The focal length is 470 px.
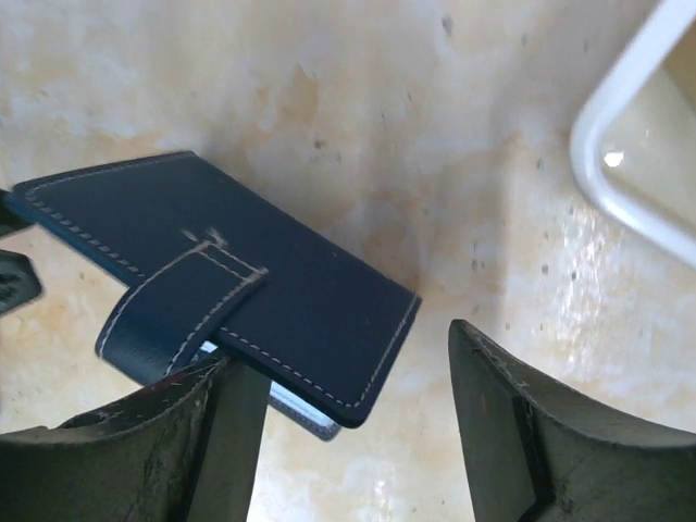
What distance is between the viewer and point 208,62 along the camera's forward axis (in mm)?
180

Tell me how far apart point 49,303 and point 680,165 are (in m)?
0.269

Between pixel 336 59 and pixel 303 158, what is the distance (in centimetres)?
3.7

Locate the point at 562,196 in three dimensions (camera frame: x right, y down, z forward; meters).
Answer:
(0.075, -0.022, 0.159)

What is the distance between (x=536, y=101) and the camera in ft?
0.506

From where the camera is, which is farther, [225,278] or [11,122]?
[11,122]

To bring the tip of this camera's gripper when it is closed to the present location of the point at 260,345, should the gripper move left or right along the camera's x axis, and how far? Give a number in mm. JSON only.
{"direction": "left", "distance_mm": 25}

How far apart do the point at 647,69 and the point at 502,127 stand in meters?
0.047

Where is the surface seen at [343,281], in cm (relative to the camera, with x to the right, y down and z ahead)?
(-0.1, 0.7, 15.5)

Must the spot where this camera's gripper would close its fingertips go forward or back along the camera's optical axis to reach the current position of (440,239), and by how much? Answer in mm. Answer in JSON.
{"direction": "forward", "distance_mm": 25}

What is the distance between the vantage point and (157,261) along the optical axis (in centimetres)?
12.2

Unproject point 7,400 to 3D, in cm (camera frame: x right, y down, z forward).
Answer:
(-17.8, 7.3, 25.3)

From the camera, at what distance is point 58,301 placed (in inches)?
8.96

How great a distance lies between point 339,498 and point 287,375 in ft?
0.435

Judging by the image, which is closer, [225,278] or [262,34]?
[225,278]

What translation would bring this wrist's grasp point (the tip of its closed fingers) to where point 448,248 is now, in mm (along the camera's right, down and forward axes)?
(33, -26, 25)

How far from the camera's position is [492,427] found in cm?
9.7

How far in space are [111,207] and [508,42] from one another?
0.132 m

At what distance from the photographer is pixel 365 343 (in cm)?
13.3

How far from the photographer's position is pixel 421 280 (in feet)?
0.589

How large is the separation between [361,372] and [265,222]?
0.069m

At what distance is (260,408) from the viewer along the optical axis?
13.1cm

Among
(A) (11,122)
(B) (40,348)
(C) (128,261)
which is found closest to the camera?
(C) (128,261)

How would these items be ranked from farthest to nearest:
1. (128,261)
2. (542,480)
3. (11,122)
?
1. (11,122)
2. (128,261)
3. (542,480)

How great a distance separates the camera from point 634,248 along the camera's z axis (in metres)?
0.157

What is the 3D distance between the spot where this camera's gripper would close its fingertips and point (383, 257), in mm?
41
